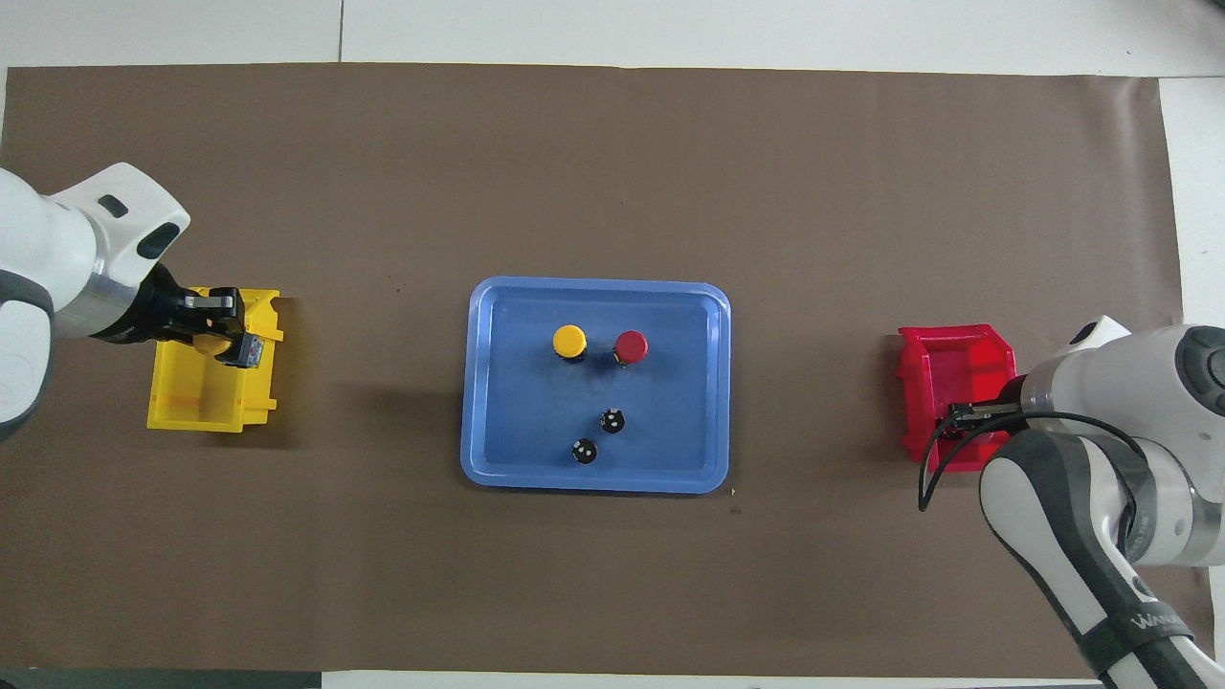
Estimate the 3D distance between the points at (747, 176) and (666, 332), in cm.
24.0
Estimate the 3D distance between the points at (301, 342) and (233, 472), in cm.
18.6
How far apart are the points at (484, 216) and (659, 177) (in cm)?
24.2
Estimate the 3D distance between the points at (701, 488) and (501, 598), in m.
0.284
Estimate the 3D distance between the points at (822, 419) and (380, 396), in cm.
57.3
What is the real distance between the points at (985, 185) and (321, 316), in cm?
89.8
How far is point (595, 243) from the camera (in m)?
0.876
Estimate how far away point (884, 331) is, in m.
0.854
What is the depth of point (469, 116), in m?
0.889
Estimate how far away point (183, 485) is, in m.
0.839
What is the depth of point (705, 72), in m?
0.897
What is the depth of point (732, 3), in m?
0.918
